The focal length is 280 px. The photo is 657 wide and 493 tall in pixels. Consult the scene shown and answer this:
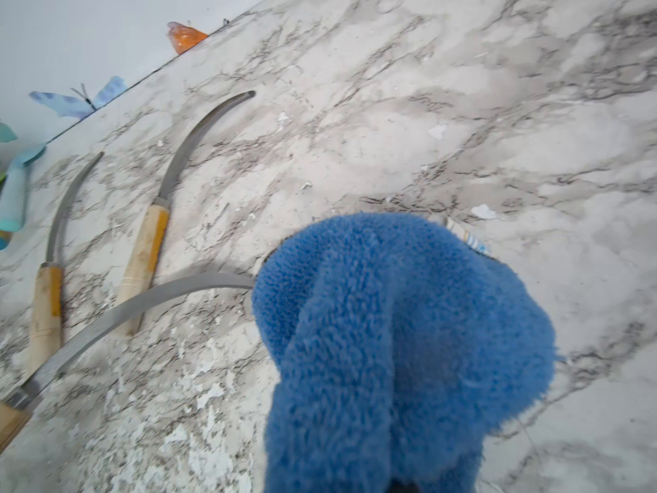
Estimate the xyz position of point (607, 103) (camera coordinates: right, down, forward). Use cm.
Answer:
(20.6, -9.8, 19.7)

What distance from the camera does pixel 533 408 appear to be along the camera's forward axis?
0.527 ft

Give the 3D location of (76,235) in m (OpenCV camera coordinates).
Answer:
(-0.326, -0.013, 0.363)

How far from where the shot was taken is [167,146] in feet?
1.176

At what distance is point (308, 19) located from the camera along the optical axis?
343 millimetres

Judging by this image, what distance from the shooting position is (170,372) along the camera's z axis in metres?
0.252

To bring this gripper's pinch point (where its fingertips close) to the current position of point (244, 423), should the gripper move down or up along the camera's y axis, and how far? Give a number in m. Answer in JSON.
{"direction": "down", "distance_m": 0.078}

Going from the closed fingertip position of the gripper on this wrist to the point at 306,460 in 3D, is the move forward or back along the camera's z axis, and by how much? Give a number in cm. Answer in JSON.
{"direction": "back", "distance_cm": 4.5}

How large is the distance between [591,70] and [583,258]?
145mm

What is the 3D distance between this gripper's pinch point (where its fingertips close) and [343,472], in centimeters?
5.0

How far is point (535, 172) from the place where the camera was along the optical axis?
20.0 centimetres

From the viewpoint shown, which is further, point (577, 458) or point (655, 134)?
point (655, 134)

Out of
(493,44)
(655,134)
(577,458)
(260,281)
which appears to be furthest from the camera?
(493,44)

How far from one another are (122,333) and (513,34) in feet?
1.427

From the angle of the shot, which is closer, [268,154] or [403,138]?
[403,138]

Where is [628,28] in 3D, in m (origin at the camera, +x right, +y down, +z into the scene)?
(0.234, -0.159, 0.208)

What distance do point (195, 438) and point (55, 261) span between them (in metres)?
0.306

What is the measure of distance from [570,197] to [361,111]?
0.603 ft

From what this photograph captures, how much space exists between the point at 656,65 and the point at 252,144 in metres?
0.342

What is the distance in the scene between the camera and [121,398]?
0.858 ft

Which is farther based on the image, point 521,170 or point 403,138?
point 403,138

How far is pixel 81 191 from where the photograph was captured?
1.285ft

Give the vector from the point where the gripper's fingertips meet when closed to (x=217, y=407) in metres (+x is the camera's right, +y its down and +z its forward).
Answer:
(-0.093, 0.072, 0.131)

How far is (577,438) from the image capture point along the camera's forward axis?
15.1 centimetres

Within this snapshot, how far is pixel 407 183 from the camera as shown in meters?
0.231

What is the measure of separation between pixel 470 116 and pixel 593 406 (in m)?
0.205

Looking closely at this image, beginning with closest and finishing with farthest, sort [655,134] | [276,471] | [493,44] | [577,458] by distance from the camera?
[276,471], [577,458], [655,134], [493,44]
